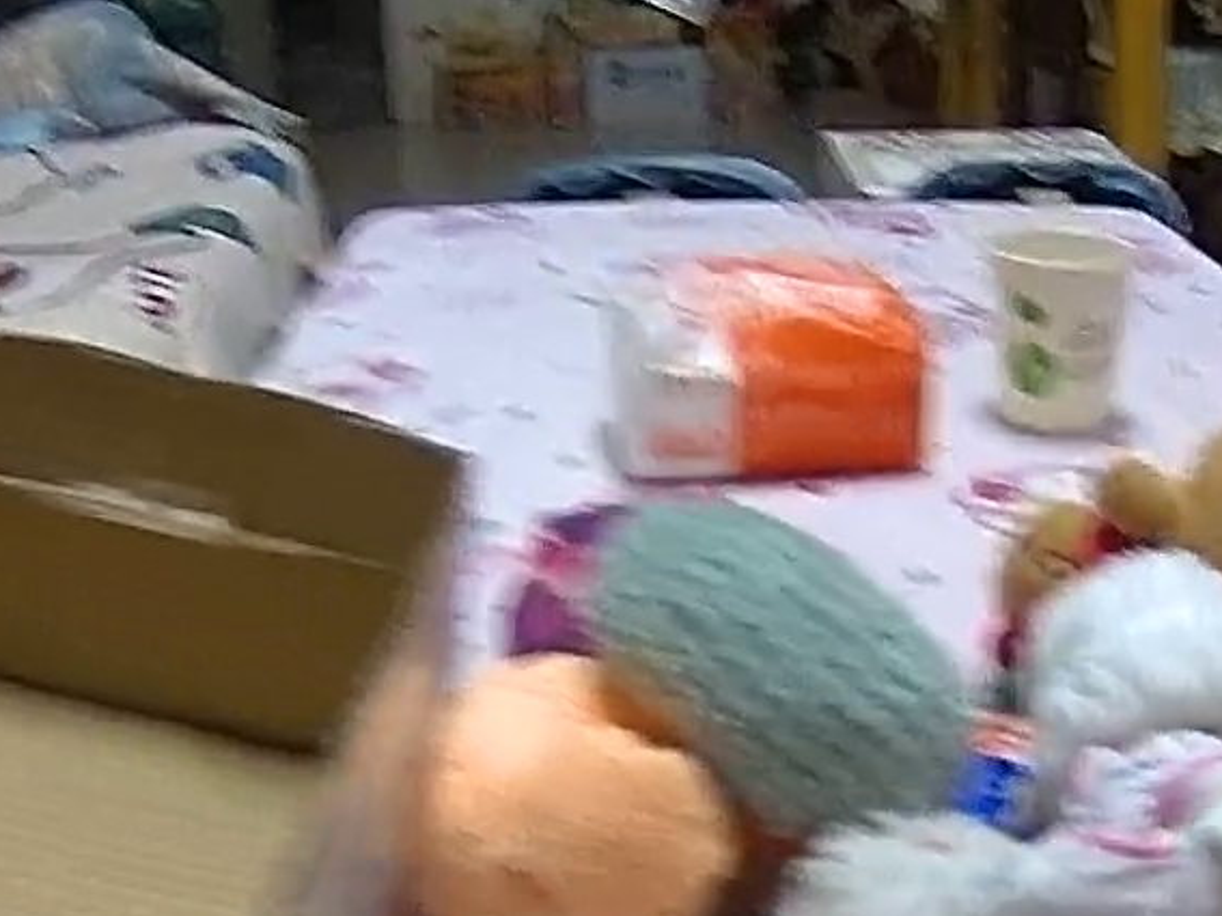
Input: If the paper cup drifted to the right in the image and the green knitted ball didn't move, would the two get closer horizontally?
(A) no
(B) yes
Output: A
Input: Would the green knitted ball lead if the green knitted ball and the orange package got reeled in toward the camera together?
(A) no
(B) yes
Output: B
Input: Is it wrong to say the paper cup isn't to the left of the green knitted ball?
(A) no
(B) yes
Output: A
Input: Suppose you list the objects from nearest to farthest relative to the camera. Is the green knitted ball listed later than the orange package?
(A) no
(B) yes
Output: A
